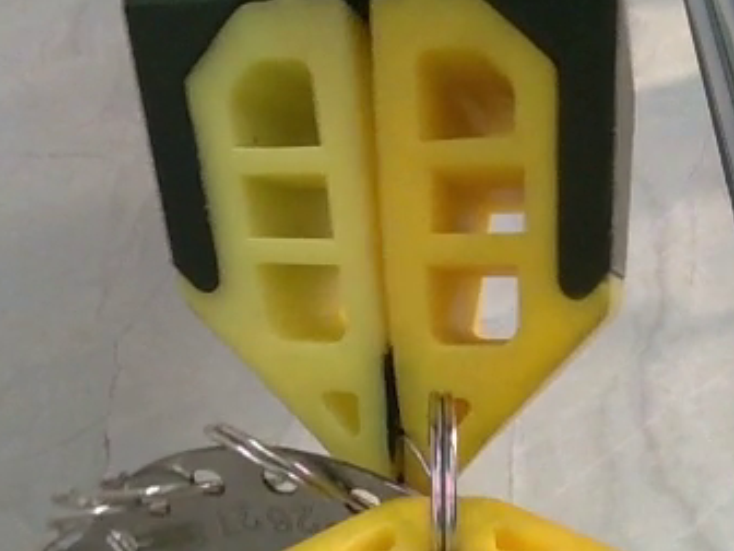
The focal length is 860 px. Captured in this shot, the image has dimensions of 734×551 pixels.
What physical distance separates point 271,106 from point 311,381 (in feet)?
0.110

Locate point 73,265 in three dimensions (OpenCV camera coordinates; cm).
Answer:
(-12.4, -0.5, 37.4)

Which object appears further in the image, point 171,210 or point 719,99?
point 719,99

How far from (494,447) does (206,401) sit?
106 mm

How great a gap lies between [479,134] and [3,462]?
0.881 ft

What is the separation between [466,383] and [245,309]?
28 mm

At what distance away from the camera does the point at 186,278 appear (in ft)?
0.353

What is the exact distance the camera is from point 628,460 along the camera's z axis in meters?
0.285

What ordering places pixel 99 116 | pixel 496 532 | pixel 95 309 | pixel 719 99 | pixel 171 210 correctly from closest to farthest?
pixel 496 532
pixel 171 210
pixel 95 309
pixel 719 99
pixel 99 116

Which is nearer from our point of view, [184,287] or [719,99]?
[184,287]

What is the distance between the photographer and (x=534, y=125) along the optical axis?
3.48 inches

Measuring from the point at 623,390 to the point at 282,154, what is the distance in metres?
0.234

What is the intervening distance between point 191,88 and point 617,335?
0.250 meters

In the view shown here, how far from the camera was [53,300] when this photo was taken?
36.2 cm

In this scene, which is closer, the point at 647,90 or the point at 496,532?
the point at 496,532

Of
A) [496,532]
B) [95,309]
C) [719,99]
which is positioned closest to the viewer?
[496,532]

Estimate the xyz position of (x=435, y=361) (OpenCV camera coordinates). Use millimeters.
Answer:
(8, 10, 101)

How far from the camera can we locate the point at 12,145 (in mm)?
433

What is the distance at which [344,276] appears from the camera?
101 mm

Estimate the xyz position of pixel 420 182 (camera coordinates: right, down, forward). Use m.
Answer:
(0.006, -0.010, 0.094)

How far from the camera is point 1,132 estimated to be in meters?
0.441

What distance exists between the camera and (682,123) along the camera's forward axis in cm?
38.8

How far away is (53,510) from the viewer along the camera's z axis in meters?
0.301
